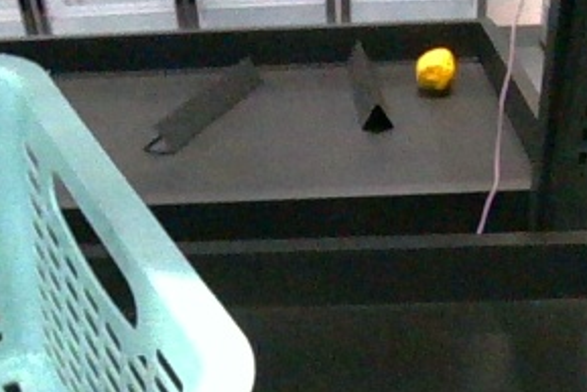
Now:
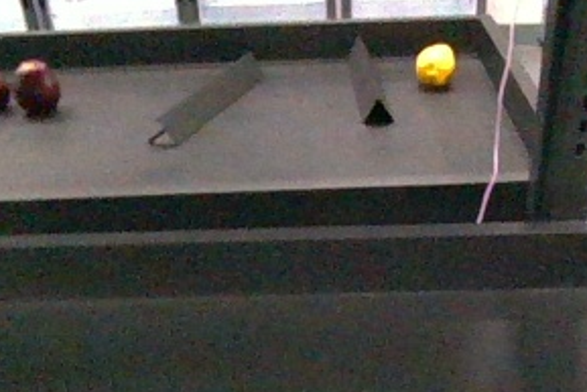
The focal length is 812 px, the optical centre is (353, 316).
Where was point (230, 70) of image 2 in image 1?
[229, 74]
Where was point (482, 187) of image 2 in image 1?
[483, 196]
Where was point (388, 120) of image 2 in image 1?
[388, 126]
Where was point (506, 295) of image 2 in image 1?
[509, 306]
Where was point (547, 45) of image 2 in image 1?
[549, 51]
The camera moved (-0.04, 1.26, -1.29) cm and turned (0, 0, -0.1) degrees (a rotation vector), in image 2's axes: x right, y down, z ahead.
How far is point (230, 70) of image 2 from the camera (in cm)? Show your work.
Match in image 1: (229, 74)
Lens distortion: small
Corrected for the turn = (229, 74) rotated by (0, 0, 0.1) degrees = (229, 74)
Parallax in y = 74 − 70 = 4 px, too small to triangulate
Estimated depth ≈ 145.7 cm
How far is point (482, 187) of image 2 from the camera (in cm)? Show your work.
Match in image 1: (483, 196)
Lens distortion: small
Corrected for the turn = (483, 196) rotated by (0, 0, 0.1) degrees = (483, 196)
Parallax in y = 196 − 187 = 9 px, too small to triangulate
Estimated depth ≈ 95.2 cm
